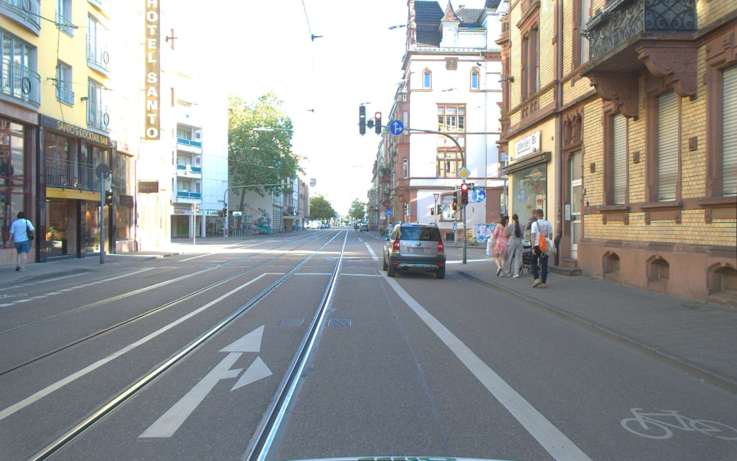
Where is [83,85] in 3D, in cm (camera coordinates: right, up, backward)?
(-1260, 583, -2687)

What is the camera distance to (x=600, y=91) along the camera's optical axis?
13566mm

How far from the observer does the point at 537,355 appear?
24.0 ft

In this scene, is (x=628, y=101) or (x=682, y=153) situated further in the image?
(x=628, y=101)

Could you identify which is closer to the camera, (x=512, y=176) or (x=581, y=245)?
(x=581, y=245)

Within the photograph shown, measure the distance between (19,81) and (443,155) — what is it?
137 feet

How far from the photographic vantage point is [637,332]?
874cm

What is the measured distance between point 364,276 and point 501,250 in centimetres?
418

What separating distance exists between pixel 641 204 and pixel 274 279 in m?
9.35

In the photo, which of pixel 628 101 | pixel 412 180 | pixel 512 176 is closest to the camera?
pixel 628 101

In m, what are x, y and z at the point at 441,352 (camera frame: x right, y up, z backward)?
(0.79, -1.41, -7.31)

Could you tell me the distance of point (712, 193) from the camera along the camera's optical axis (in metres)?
10.9

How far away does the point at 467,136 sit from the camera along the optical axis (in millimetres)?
58483

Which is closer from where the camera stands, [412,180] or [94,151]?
[94,151]

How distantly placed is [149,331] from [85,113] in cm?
2193

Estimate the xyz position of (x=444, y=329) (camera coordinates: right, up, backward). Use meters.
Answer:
(1.02, -1.43, -9.08)

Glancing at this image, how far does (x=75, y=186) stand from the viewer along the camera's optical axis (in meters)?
26.1

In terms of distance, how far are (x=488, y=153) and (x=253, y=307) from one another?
49.8 m

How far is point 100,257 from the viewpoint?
80.9 feet

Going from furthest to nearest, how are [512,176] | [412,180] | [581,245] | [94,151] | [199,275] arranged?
1. [412,180]
2. [94,151]
3. [512,176]
4. [199,275]
5. [581,245]

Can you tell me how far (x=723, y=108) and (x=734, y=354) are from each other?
5.34m

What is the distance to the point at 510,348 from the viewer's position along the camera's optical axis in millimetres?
7778

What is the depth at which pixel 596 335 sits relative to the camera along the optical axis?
9.23 metres
